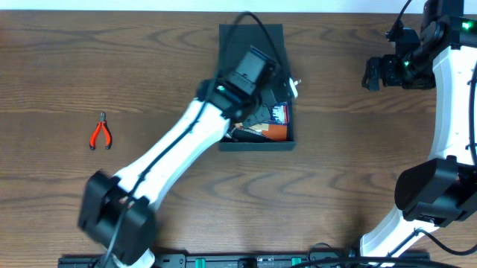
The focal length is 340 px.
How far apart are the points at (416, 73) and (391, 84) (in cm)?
5.3
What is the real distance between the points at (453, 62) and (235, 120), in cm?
33.1
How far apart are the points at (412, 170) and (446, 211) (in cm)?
7.3
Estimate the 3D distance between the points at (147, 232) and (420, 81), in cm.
59.0
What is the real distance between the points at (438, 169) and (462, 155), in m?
0.04
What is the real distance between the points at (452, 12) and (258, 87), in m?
0.35
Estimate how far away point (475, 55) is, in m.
0.49
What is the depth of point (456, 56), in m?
0.49
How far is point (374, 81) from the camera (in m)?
0.70
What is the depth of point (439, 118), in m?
0.51
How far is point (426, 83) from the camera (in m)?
0.69
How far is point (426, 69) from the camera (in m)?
0.61
